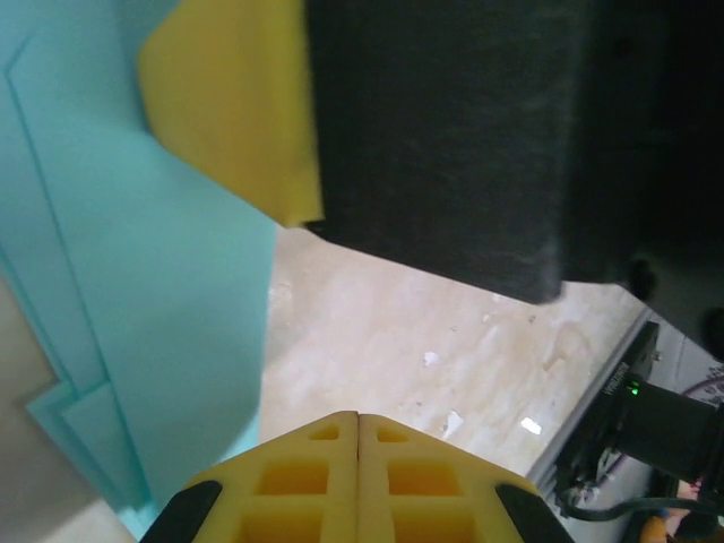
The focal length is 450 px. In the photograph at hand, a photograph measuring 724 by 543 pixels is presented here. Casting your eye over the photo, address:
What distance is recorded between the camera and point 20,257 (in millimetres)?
68

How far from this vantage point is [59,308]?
73mm

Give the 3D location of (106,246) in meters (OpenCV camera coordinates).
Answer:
(-0.043, -0.005, 0.076)

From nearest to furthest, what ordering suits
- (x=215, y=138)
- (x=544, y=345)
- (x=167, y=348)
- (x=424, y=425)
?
(x=215, y=138) → (x=167, y=348) → (x=424, y=425) → (x=544, y=345)

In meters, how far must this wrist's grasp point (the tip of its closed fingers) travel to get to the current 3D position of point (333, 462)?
0.024

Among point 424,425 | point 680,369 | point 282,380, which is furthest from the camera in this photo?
point 680,369

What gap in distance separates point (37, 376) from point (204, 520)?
1.62 inches

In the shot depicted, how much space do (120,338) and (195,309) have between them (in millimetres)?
15

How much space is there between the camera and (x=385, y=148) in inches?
2.00

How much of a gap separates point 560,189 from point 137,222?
0.224 ft

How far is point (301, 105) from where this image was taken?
0.163ft

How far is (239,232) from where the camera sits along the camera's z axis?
9.3cm

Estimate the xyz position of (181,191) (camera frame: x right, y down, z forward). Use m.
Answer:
(-0.032, -0.016, 0.083)

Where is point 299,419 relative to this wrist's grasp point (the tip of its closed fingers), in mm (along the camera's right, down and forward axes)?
(-16, 4, 25)

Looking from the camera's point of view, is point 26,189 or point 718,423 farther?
point 718,423

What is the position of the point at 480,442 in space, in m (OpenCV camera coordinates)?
(0.059, 0.078, 0.207)

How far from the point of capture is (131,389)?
0.279 ft

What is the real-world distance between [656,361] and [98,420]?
1.739 ft

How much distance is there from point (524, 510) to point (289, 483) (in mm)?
37

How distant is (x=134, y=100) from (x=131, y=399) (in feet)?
0.181

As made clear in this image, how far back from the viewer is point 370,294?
127 mm

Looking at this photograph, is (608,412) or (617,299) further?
(608,412)

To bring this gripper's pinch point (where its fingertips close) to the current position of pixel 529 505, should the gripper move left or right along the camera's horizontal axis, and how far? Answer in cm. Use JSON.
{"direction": "right", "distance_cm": 2.3}

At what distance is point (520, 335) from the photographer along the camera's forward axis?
0.211m

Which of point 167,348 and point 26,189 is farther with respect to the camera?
point 167,348

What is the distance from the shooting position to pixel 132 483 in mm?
89

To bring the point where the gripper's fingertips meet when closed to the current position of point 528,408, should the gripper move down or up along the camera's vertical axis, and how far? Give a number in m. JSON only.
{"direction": "down", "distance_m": 0.039}
